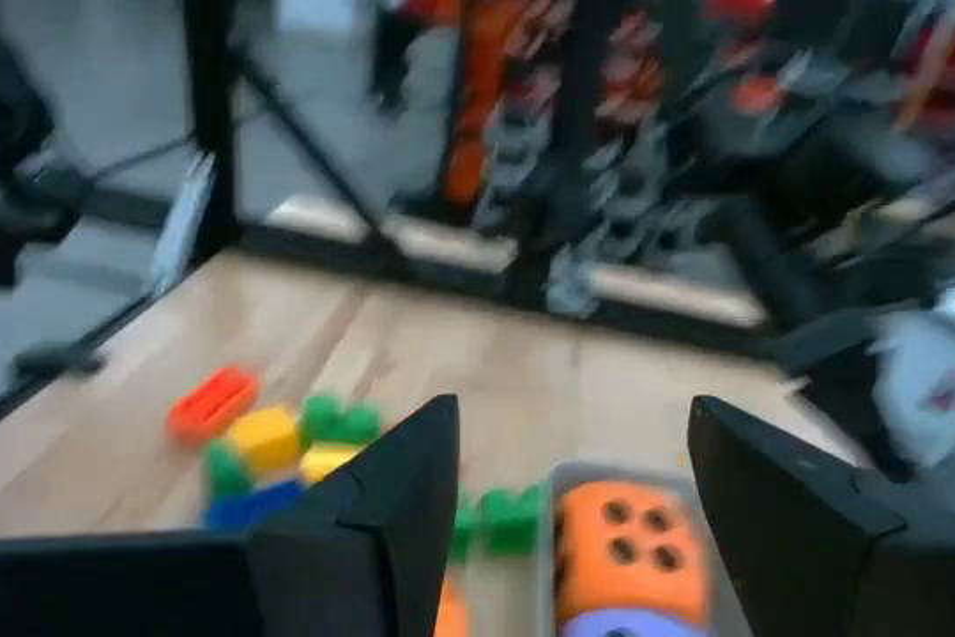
You're looking through the wrist camera. How would you move to aim straight at the green brick near (225, 468)?
[a] left 20 cm, then up 16 cm
[b] right 20 cm, then up 16 cm
[c] right 20 cm, then down 16 cm
[d] left 20 cm, then down 16 cm

d

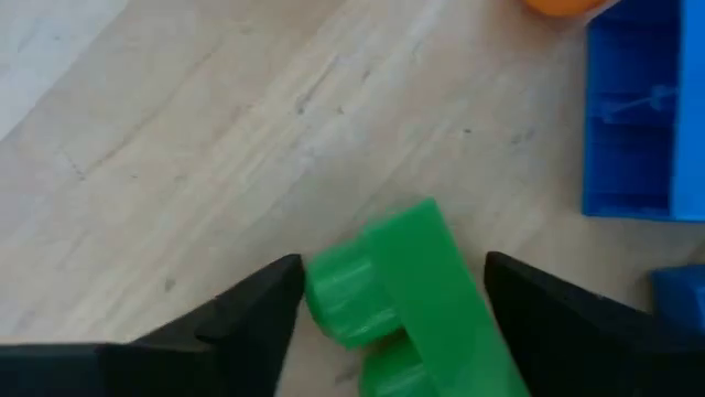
You're looking through the wrist camera. How would you move to aim straight at the blue bin near (644, 130)?
[a] left 8 cm, then up 4 cm
[b] right 8 cm, then down 4 cm
[c] left 8 cm, then down 4 cm
[d] right 8 cm, then up 4 cm

d

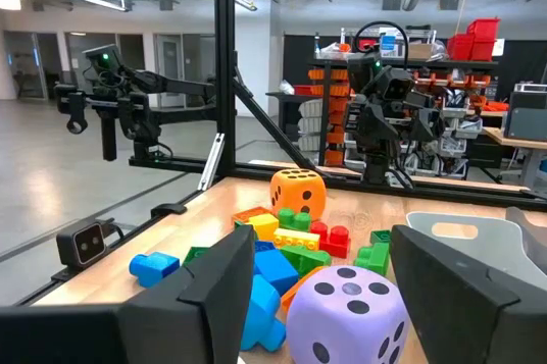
You're looking through the wrist camera. How would you move to aim straight at the blue brick near (150, 267)?
[a] right 17 cm, then down 17 cm
[b] right 17 cm, then up 17 cm
[c] left 17 cm, then up 17 cm
[d] left 17 cm, then down 17 cm

d

